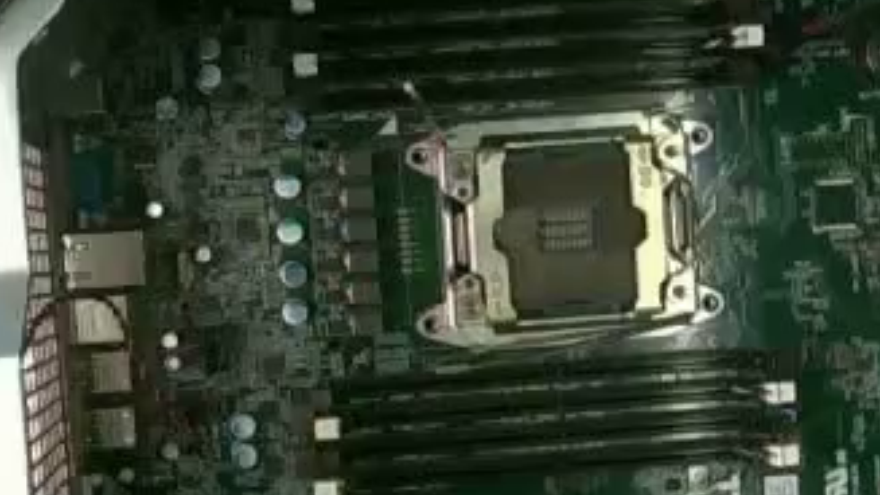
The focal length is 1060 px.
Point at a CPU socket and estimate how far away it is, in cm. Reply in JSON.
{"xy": [569, 213], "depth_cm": 35.2}
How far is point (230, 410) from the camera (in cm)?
35.4
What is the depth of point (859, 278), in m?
0.36
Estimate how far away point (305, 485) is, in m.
0.35
